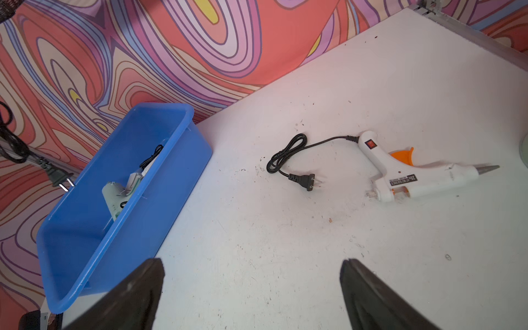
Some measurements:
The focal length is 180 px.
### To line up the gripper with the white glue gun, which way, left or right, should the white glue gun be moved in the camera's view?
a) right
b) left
b

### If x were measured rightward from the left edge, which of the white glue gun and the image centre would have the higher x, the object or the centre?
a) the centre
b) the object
b

